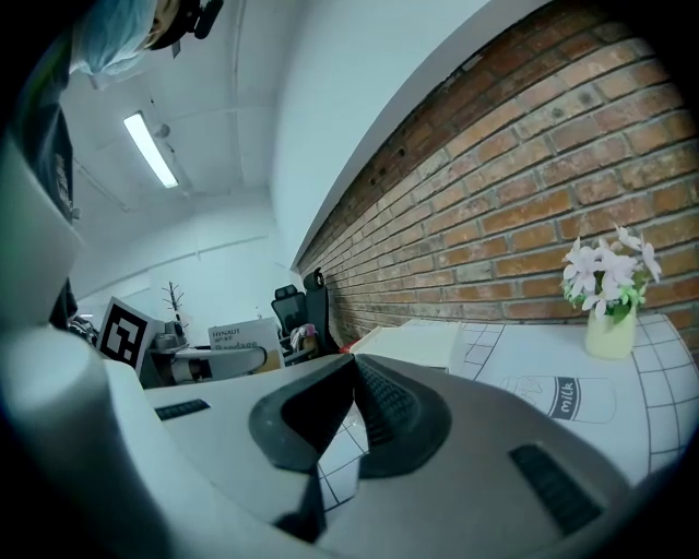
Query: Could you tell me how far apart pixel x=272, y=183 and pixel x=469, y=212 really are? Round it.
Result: Going straight from pixel x=272, y=183 to pixel x=469, y=212 covers 2.78 metres.
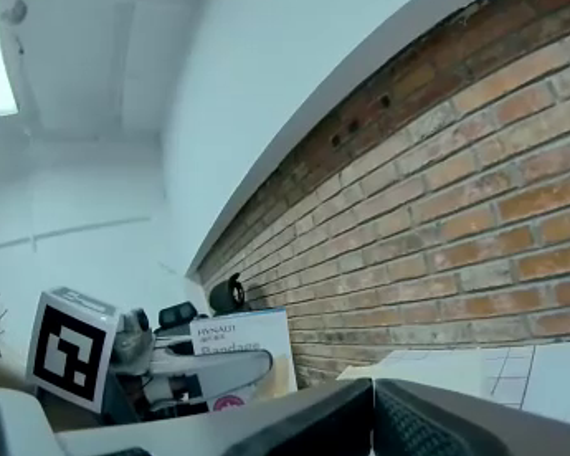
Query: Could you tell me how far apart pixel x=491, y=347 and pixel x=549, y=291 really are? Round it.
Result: Going straight from pixel x=491, y=347 to pixel x=549, y=291 covers 0.18 metres.
